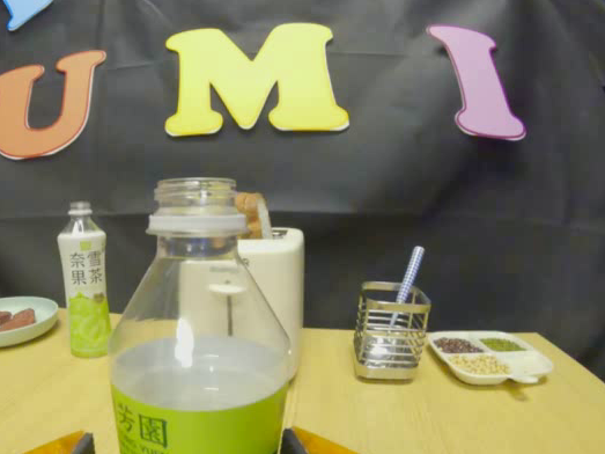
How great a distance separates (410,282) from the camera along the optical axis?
45.8cm

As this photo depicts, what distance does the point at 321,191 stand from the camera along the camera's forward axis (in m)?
0.630

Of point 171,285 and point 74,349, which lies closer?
point 171,285

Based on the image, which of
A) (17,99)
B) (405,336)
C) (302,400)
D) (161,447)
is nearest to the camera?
(161,447)

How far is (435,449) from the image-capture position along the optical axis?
0.246 meters

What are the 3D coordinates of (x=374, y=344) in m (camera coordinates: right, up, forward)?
(0.086, -0.144, 0.395)

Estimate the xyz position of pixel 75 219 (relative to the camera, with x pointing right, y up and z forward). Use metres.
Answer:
(-0.252, 0.018, 0.367)

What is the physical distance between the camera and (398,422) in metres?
0.294

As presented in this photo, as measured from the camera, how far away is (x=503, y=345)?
44.6cm

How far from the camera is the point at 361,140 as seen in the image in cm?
63.3

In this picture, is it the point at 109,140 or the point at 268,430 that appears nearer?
the point at 268,430

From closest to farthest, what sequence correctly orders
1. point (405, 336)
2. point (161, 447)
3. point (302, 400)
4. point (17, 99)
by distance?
point (161, 447), point (302, 400), point (405, 336), point (17, 99)

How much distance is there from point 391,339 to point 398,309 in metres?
0.042

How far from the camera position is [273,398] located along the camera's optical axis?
0.106 m

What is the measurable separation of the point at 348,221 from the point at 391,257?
0.101 m

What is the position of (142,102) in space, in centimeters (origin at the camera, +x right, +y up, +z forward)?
(-28.2, 28.8, 63.6)

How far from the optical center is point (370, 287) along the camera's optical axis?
454mm

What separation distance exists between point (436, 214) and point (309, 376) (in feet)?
1.283

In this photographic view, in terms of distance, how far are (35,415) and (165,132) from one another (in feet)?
1.866

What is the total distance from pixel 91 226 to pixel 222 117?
359mm

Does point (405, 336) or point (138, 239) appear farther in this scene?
point (138, 239)

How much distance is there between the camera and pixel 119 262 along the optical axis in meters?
0.625

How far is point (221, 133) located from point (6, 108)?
0.527m
